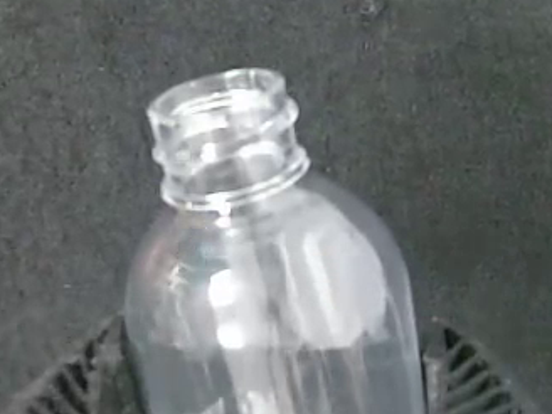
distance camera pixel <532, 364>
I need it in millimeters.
~207 millimeters

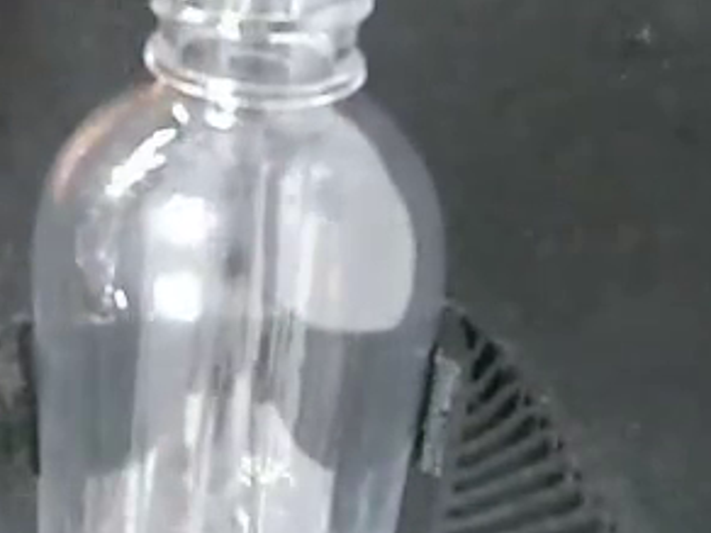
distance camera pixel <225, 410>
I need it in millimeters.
~121 millimeters

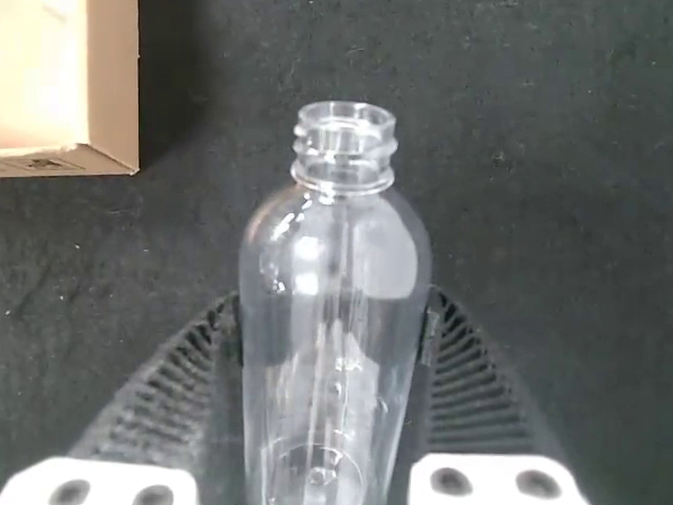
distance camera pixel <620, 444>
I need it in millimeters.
~219 millimeters

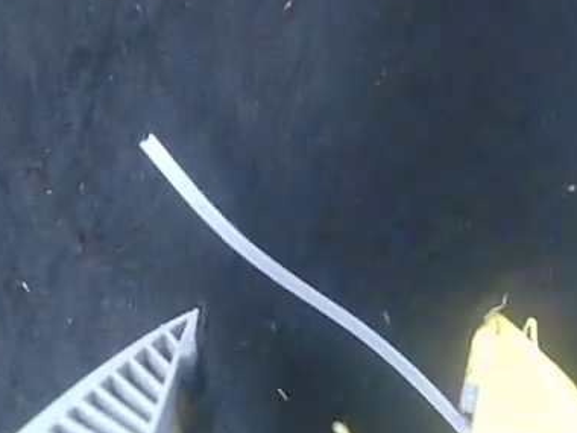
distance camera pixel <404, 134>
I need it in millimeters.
~169 millimeters

